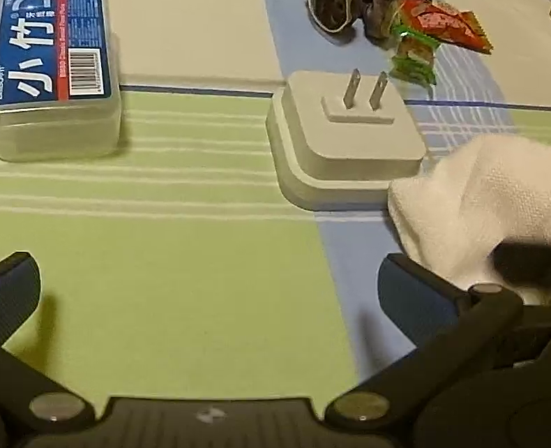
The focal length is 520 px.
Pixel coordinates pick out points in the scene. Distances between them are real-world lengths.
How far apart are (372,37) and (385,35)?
1.3 cm

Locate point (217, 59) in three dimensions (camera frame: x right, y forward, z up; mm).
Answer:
(-29, 258, 85)

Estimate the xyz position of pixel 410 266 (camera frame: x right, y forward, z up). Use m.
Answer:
(0.036, 0.135, -0.012)

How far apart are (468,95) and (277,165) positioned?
0.142 meters

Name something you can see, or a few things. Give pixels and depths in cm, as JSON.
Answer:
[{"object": "white plug adapter", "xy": [346, 142], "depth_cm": 20.8}]

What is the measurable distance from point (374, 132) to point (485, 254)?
0.069 m

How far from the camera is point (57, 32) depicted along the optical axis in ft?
0.651

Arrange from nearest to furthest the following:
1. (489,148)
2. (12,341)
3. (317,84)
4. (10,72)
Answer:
(12,341)
(10,72)
(489,148)
(317,84)

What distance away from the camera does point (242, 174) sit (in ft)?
0.724

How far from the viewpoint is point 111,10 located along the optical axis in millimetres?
262

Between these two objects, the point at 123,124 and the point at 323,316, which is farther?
the point at 123,124

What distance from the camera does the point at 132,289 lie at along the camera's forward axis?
0.586ft

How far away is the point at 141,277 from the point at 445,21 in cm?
25.0

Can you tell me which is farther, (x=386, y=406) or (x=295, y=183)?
(x=295, y=183)

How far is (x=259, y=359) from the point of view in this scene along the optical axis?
0.175m

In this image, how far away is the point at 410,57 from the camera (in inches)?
10.81

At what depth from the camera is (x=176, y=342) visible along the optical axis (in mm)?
172

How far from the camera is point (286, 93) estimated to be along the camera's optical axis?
22.5cm
